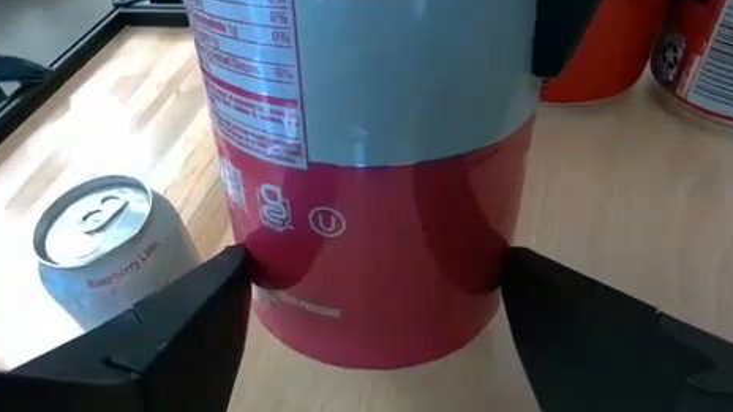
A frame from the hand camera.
lens-to-point at x=567, y=409 distance:
3 in
the point at x=54, y=292 observed depth:
8 in
the point at x=195, y=138 depth estimate:
18 in
the point at x=612, y=117 camera depth:
8 in
less depth (the point at x=635, y=22 vs the point at x=376, y=33):
the point at x=376, y=33
distance between the point at x=635, y=22 and the point at x=195, y=138:
14 in
